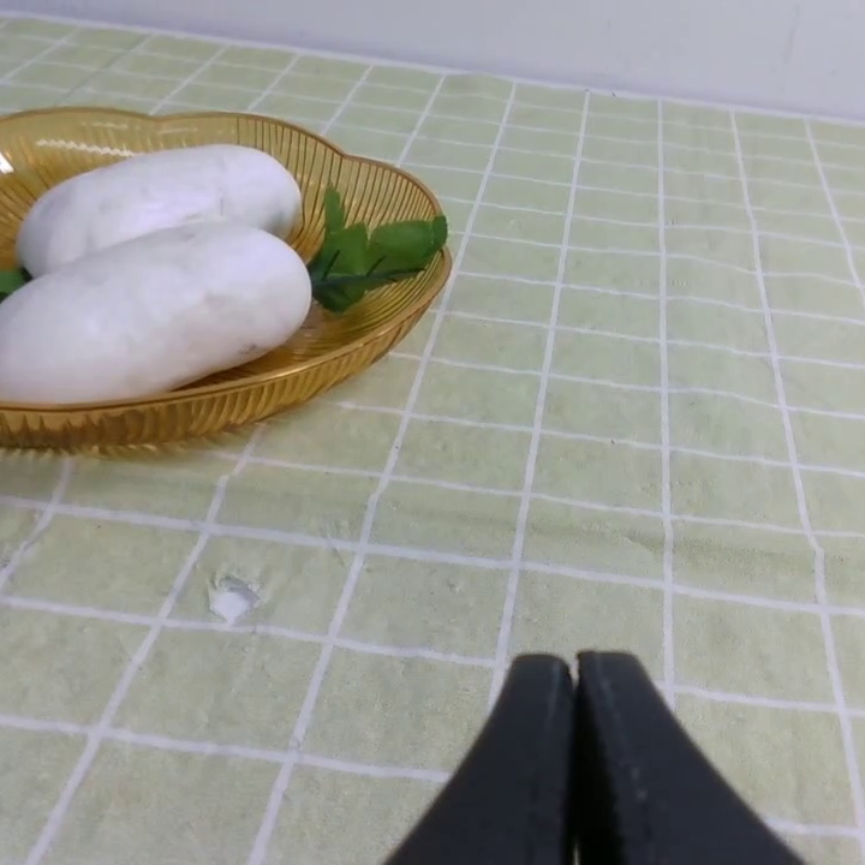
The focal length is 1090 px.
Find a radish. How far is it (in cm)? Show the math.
Position in the image: (161, 190)
Edge pixels: (20, 226), (297, 182)
Apparent size = √((297 − 20)² + (226 − 182)²) = 280 px
Real size ≈ 11.3 cm
Distance = focal length × real size / apparent size = 1090 × 11.3 / 280 = 44.0 cm
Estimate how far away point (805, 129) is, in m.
0.72
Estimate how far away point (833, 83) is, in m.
0.73
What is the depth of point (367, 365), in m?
0.40
